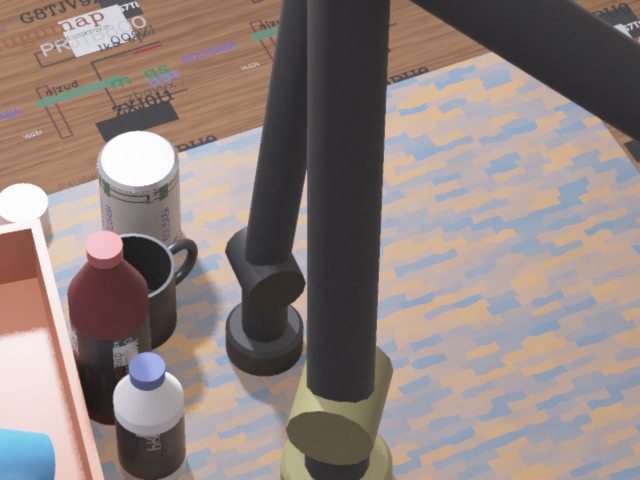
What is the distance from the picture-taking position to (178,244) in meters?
2.029

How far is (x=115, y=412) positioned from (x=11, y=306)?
225mm

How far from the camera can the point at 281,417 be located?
1.994m

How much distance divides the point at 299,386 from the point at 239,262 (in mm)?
147

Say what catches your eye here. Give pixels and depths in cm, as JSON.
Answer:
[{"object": "bottle", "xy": [106, 322], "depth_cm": 187.0}, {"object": "cap", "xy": [24, 205], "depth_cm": 210.7}]

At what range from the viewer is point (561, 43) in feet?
4.793

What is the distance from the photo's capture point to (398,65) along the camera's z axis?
314.6 cm

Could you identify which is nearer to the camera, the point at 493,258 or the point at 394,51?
the point at 493,258

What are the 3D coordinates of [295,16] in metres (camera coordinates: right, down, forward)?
(-0.019, -0.170, 1.711)

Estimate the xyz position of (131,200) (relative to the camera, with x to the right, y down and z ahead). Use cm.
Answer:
(-17.0, -3.6, 202.7)

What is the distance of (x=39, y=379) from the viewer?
2010mm

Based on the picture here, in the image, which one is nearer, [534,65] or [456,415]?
[534,65]

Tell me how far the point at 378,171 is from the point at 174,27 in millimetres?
1605

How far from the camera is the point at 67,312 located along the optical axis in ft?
6.767

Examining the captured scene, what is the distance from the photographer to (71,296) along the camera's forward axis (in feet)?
6.173

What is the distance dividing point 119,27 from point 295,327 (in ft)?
4.112

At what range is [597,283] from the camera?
6.892 feet

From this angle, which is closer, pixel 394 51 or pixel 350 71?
pixel 350 71
